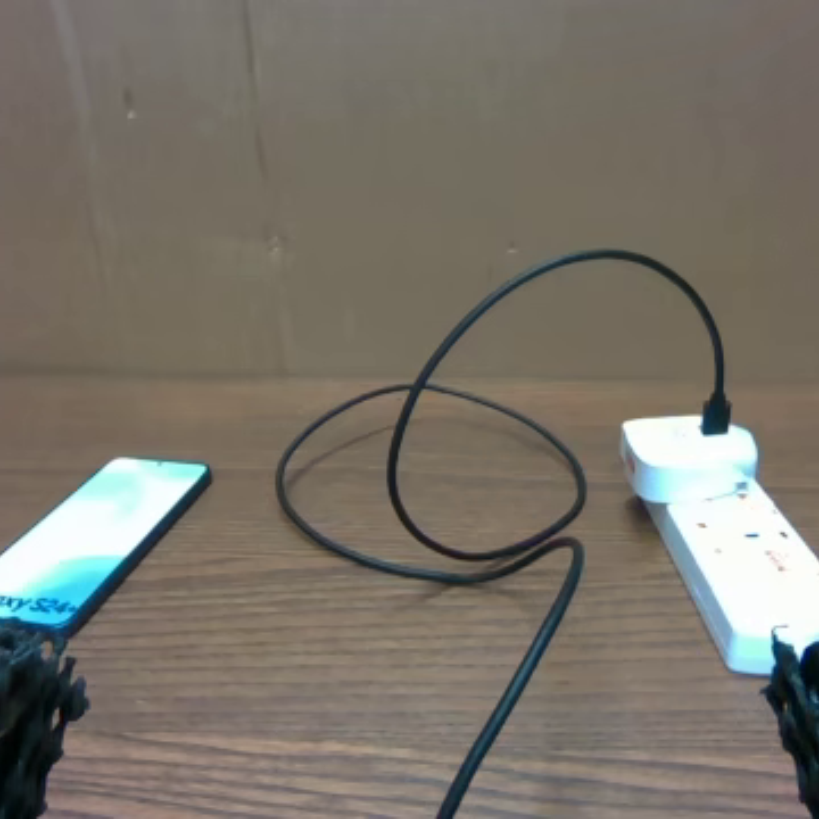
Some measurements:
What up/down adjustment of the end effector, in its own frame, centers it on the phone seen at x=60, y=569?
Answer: 0.173 m down.
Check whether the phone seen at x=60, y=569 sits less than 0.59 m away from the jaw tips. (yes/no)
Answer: Yes.
